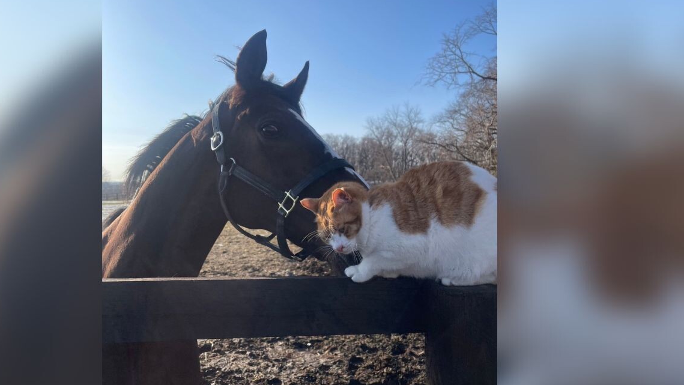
Check which of the cat at [415, 224] and the weathered wood plank at [268, 308] is farther from the camera.
[A] the weathered wood plank
[B] the cat
Answer:
B
Estimate the distance that separates the cat at [415, 224] and the weathered wood plank at [268, 308].
[A] 0.679 metres
[B] 0.401 metres
Answer:
B
